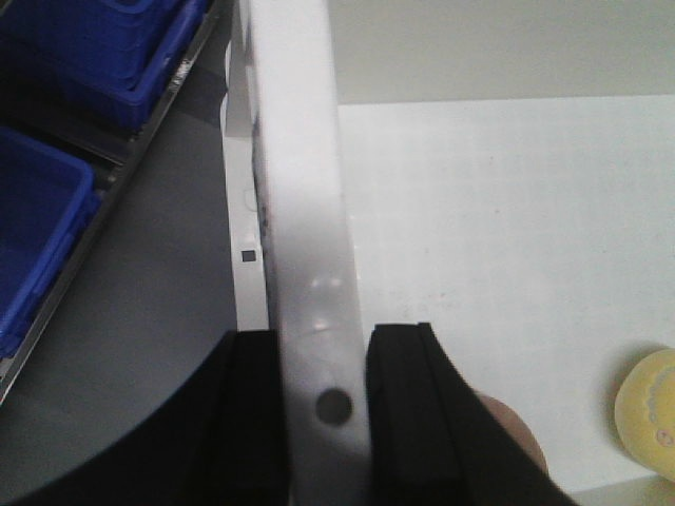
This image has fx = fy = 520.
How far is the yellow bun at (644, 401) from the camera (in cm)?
31.6
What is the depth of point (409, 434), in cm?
7.4
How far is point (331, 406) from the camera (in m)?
0.083
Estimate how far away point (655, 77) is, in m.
0.355
